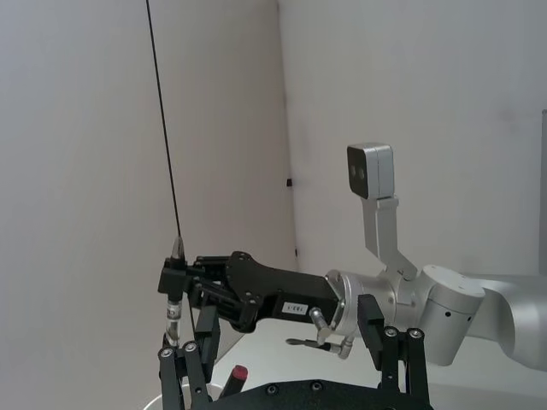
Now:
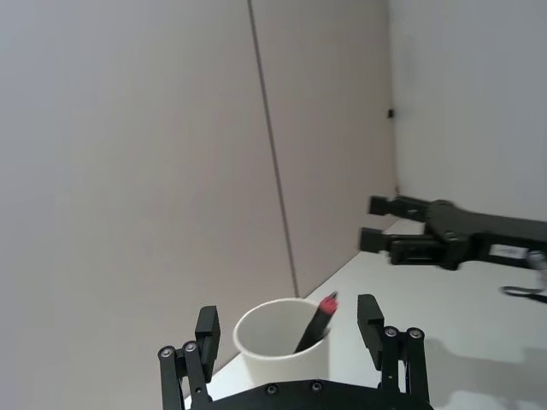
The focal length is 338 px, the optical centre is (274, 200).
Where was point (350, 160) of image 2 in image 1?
[253, 227]
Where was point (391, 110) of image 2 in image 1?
[289, 180]
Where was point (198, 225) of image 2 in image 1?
[93, 306]
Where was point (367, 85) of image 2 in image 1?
[268, 158]
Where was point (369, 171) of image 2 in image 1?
[270, 236]
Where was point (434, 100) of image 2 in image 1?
[325, 173]
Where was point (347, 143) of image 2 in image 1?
[250, 211]
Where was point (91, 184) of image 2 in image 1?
out of view
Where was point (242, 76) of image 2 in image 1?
[148, 151]
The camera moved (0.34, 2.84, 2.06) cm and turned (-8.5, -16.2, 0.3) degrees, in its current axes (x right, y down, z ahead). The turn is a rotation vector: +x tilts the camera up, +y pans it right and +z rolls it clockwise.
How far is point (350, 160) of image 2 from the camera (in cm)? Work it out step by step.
Match in image 1: (253, 227)
Lens distortion: small
With the camera's turn undone = (253, 227) rotated by (8.5, 16.2, -0.3) degrees = (350, 176)
Disparity in y = 176 − 160 = 16 px
Pixels from centre = 176 − 200 = -24 px
Depth = (focal length × move down − pixels from centre × move ahead) / disparity = (338 × 2.84 − (-24) × 2.06) / 16 = (959.92 − (-49.44)) / 16 = 1009.36 / 16 = 63.1 cm
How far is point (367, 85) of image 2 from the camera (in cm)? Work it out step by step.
Match in image 1: (268, 158)
Lens distortion: small
With the camera's turn undone = (268, 158) rotated by (8.5, 16.2, -0.3) degrees = (367, 103)
Disparity in y = 103 − 85 = 18 px
Pixels from centre = 103 − 200 = -97 px
Depth = (focal length × move down − pixels from centre × move ahead) / disparity = (338 × 2.84 − (-97) × 2.06) / 18 = (959.92 − (-199.82)) / 18 = 1159.74 / 18 = 64.4 cm
